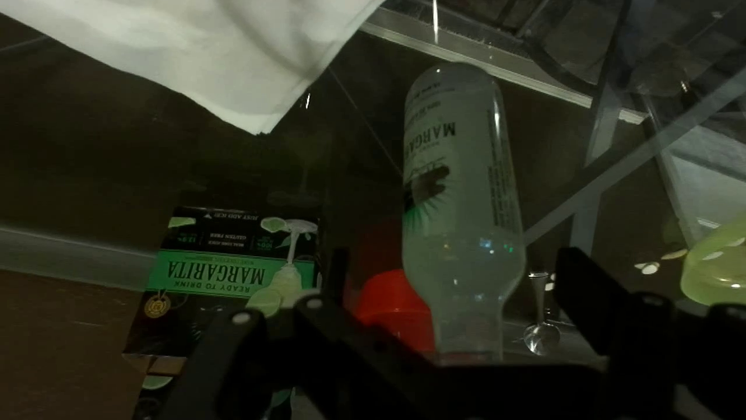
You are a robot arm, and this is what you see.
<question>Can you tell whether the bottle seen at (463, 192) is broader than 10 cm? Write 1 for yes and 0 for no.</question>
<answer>0</answer>
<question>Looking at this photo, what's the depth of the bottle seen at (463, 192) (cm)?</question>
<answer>The depth is 15.5 cm.</answer>
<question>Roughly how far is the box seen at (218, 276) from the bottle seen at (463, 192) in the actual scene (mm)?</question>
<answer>I get 199 mm.</answer>
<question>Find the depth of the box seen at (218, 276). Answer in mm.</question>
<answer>I'd estimate 289 mm.</answer>
